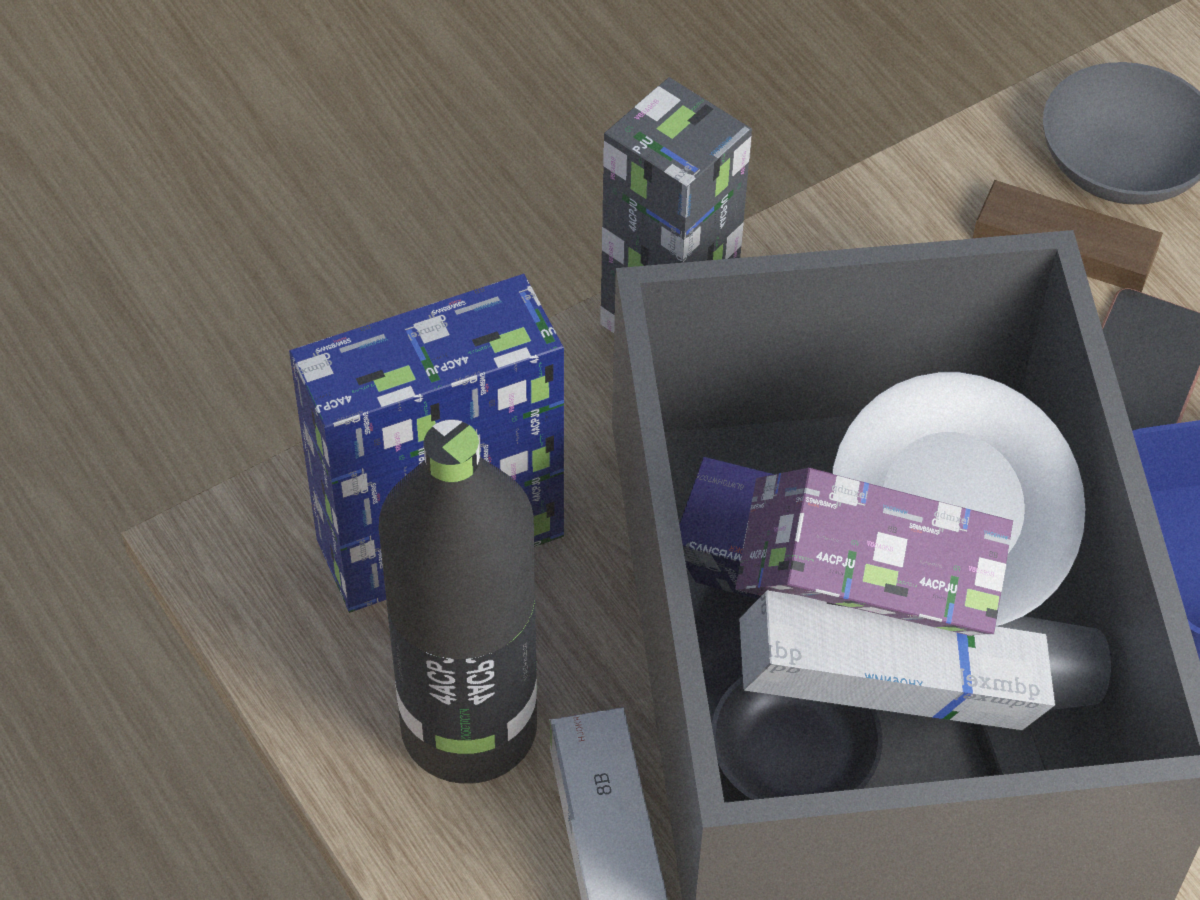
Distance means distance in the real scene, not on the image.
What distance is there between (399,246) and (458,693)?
153.6 cm

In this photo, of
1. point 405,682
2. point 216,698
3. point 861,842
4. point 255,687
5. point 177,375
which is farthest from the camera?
point 177,375

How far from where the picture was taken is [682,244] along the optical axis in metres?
1.662

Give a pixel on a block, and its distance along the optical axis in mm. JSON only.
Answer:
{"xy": [1095, 232], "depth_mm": 1830}

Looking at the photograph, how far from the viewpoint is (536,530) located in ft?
5.508

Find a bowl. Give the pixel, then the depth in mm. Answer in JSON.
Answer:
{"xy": [794, 744], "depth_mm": 1603}

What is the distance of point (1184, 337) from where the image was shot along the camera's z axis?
1.794 metres

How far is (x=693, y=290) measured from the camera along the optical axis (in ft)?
5.322

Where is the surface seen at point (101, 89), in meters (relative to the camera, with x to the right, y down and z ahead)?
(-0.617, -0.446, 3.116)

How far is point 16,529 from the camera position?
2740 mm

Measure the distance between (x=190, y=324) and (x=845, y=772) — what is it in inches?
59.03

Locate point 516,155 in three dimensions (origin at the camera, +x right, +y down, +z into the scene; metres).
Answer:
(-0.102, -0.358, 3.061)

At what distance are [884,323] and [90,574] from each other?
1.288 meters

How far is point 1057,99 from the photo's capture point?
1.891 meters

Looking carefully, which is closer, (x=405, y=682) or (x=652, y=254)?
(x=405, y=682)

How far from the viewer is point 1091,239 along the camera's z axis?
1.826 metres

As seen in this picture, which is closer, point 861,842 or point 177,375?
point 861,842

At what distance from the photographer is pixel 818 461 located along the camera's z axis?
1735 millimetres

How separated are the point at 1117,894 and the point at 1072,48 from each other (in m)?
1.844
